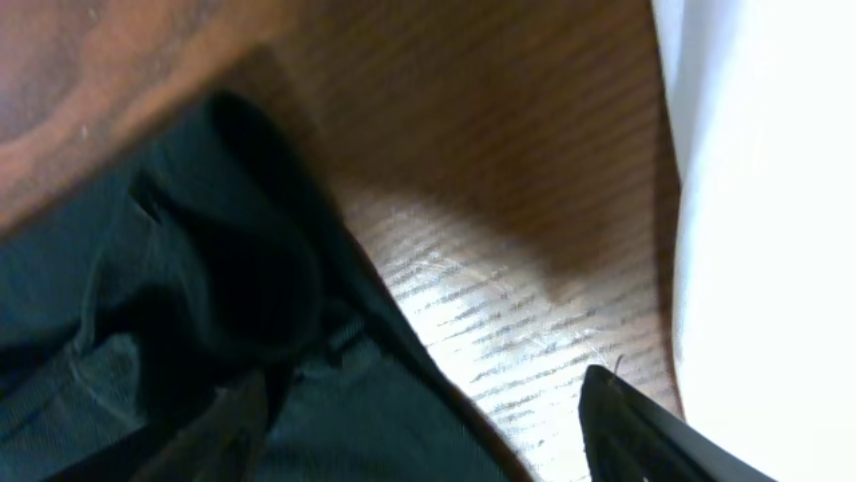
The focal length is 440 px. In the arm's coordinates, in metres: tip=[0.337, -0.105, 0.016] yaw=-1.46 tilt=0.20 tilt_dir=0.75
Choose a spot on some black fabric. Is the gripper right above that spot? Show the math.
Black fabric: at (191, 279)
Going straight down, the gripper lands at: (435, 339)
Gap right in the image: about -0.069 m
Gap up in the image: about 0.016 m
Image right, in the arm's axes = (cos(yaw), sin(yaw)) = (cos(-1.46), sin(-1.46)) = (0.111, -0.994)
Image up, in the arm's axes = (-sin(yaw), cos(yaw)) = (0.994, 0.111)
Move = gap right * image right + gap up * image up = -0.069 * (0.111, -0.994) + 0.016 * (0.994, 0.111) = (0.008, 0.070) m
Goal = tip + move = (0.337, -0.105) + (0.008, 0.070) = (0.345, -0.035) m
Distance to move = sqrt(0.008^2 + 0.070^2) = 0.070 m
Lined up (within 0.02 m)? 0.070 >= 0.02, so no
